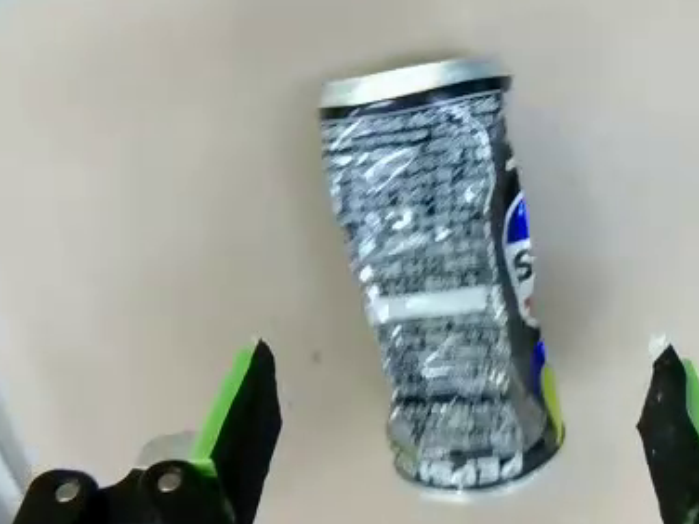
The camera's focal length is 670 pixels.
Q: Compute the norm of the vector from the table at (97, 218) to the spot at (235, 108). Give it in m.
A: ~0.060 metres.
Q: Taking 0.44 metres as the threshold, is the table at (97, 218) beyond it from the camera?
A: No.
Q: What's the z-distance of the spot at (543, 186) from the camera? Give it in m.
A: ~0.199 metres.
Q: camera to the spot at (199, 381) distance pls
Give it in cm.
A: ~22.2 centimetres.
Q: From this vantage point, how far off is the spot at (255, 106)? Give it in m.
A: ~0.202 metres.
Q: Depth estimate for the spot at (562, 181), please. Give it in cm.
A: ~19.8 centimetres.
